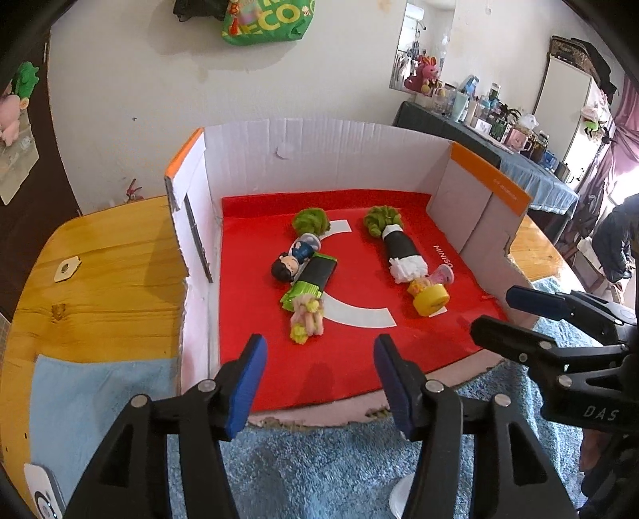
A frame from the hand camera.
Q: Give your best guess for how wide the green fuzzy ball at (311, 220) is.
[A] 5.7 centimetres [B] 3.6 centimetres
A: [B]
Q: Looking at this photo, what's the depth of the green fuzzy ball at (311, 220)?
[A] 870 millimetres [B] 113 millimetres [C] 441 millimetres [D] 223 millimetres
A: [D]
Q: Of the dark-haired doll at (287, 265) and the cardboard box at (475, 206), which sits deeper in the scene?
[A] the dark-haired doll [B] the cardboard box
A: [B]
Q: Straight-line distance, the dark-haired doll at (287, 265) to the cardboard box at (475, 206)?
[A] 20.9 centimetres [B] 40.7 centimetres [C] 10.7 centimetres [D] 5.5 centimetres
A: [A]
